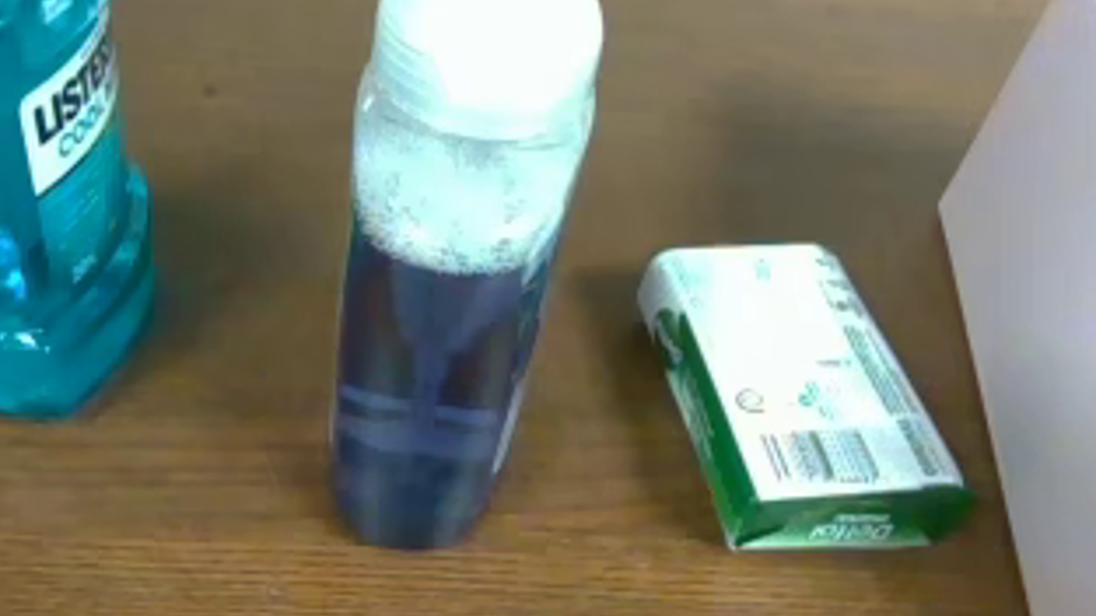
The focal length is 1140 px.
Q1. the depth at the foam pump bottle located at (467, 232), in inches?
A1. 8.0

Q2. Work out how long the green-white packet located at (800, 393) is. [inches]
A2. 3.4

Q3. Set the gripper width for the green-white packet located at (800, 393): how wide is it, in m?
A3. 0.055

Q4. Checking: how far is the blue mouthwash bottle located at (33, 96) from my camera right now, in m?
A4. 0.231

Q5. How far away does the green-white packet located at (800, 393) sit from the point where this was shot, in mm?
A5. 278

